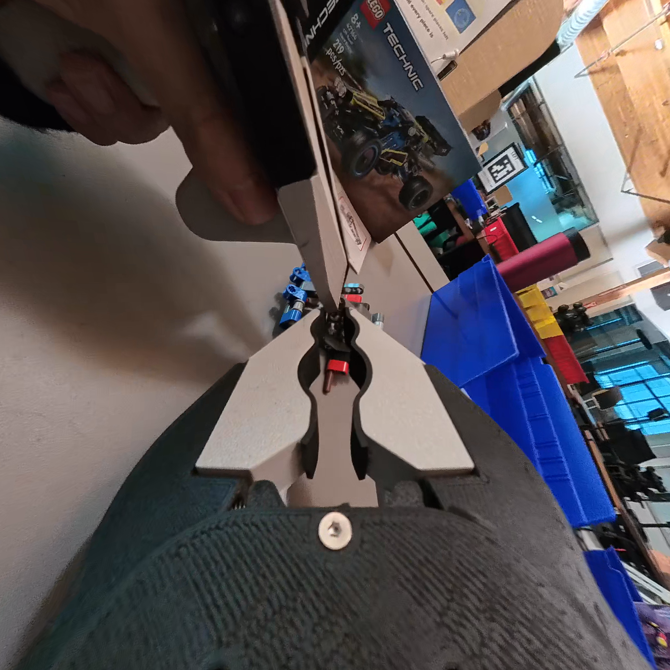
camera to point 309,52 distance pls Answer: 11.0 in
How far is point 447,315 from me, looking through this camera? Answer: 14.9 in
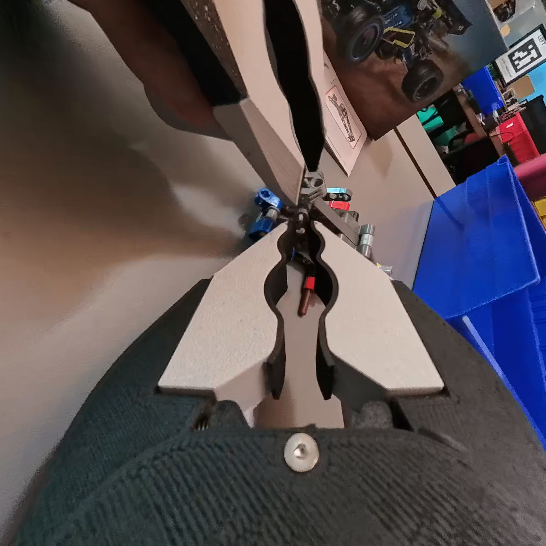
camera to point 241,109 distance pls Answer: 3.6 in
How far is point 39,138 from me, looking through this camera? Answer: 4.6 in
